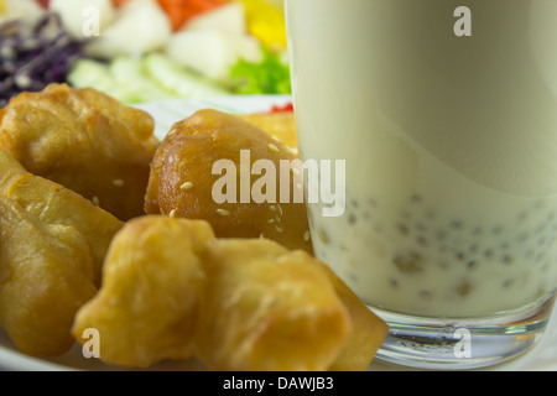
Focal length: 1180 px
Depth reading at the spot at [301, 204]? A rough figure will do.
It's 14 inches away.

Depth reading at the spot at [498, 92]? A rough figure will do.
It's 13 inches away.

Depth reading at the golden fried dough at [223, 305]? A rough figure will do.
It's 12 inches away.

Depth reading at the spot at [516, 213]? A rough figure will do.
It's 13 inches away.

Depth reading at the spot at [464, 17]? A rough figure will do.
It's 12 inches away.

